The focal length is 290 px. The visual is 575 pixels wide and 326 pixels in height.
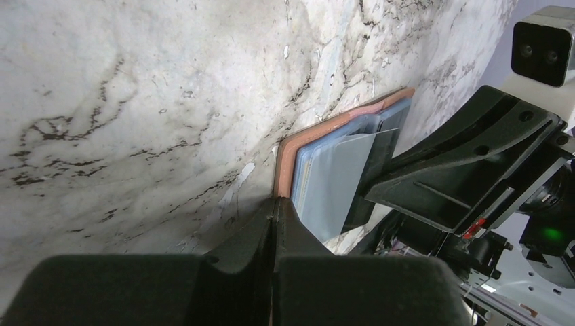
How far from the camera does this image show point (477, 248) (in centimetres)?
40.9

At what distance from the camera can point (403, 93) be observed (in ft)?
0.72

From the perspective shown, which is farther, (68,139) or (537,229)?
(537,229)

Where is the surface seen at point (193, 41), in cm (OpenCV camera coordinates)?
(-2.6, -3.4, 7.9)

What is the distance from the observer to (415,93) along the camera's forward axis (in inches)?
10.57

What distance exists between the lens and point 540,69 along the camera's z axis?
0.20 m

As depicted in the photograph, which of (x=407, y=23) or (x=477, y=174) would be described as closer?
(x=407, y=23)

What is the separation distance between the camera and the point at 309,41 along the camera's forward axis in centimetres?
11.8

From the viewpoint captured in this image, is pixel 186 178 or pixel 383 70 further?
pixel 383 70

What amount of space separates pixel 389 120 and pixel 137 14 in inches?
6.95

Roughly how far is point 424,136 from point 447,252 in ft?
0.58

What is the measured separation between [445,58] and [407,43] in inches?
5.04

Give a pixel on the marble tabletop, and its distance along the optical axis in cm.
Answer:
(135,102), 7.4 cm

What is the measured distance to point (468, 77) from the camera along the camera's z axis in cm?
46.2

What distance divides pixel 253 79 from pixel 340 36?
0.06 metres

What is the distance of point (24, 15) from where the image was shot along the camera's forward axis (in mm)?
52

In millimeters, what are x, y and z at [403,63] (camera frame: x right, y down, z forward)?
(81, -74, 210)

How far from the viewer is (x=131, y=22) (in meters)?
0.07
